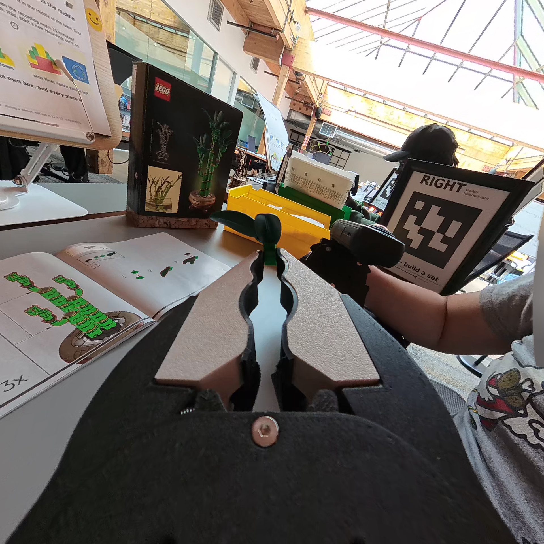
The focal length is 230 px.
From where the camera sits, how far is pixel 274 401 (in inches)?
9.26

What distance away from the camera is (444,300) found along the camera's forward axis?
397 millimetres

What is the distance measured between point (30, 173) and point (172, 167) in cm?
23.0

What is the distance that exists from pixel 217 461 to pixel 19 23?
20.09 inches

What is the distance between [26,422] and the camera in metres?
0.158

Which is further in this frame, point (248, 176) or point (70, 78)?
point (248, 176)

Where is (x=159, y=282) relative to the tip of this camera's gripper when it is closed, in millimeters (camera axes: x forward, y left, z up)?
(174, 161, -30)

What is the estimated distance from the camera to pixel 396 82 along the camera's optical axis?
4835mm

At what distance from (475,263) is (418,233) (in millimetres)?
140

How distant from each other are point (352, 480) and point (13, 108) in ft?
1.552

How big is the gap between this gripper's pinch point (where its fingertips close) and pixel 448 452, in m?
0.122

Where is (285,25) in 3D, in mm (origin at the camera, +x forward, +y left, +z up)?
(4601, -266, 4967)

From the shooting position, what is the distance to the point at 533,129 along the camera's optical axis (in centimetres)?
432.5

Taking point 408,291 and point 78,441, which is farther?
point 408,291

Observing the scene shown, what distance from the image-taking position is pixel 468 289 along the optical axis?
335.2 cm

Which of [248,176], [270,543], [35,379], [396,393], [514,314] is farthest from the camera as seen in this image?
[248,176]

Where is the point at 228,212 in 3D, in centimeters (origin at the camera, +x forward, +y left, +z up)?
(12.5, 2.4, 3.2)

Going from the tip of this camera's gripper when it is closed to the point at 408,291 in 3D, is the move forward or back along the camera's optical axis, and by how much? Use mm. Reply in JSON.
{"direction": "forward", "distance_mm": 231}

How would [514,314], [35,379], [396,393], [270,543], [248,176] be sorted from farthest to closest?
1. [248,176]
2. [514,314]
3. [35,379]
4. [396,393]
5. [270,543]

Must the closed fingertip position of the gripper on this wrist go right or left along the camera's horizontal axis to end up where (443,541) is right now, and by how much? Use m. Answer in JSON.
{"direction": "right", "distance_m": 0.028}

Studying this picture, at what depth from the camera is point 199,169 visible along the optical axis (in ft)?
1.557

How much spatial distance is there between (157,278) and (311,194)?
2.266 feet

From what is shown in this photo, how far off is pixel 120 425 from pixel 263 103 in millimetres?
1635

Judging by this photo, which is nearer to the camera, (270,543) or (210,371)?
(270,543)

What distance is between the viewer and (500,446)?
23.0 centimetres

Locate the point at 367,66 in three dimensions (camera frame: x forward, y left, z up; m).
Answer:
(4.918, -2.067, 4.424)

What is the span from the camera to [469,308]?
1.191 ft
